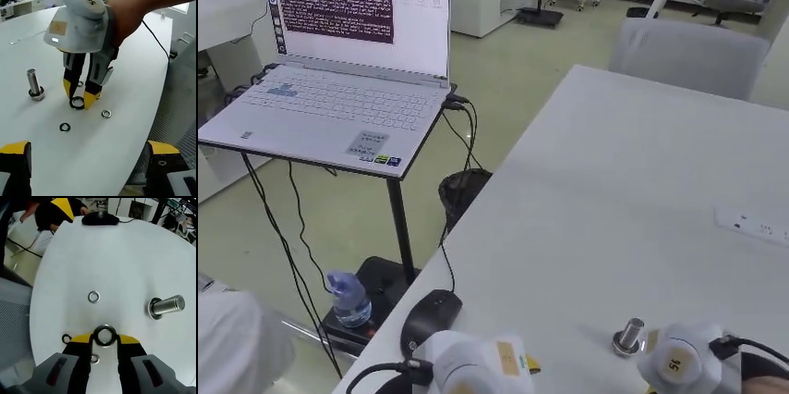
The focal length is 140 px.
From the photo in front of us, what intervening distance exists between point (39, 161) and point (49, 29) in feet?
0.624

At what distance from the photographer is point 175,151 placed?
8.9 centimetres

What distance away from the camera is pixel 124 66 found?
40.0 cm

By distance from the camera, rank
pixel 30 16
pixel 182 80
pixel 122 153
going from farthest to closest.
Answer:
1. pixel 30 16
2. pixel 182 80
3. pixel 122 153

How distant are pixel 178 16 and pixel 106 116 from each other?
245.0 centimetres

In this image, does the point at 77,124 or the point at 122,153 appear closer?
the point at 122,153

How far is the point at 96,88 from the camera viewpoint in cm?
22.7

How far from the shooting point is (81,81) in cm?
33.0

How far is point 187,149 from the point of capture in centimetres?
17.8

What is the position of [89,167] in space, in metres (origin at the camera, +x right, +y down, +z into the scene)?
(-0.011, 0.108, 0.188)

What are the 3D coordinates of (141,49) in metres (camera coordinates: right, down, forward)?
(0.184, -0.198, 0.517)

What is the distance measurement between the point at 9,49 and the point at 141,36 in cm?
63.9

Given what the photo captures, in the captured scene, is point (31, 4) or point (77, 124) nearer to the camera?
point (77, 124)

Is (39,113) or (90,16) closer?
(90,16)

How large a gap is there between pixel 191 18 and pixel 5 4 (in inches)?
145.47

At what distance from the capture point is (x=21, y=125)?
0.221 metres

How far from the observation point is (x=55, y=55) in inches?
16.10

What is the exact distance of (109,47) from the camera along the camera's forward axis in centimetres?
17.9

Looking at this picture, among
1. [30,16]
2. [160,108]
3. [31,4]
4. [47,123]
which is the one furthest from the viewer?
[31,4]

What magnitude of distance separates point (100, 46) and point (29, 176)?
15.4 cm

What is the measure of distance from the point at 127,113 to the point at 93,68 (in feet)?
0.404

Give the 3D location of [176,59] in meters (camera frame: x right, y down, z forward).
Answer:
(0.294, -0.132, 0.427)

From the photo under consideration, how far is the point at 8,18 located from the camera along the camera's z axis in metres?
1.940
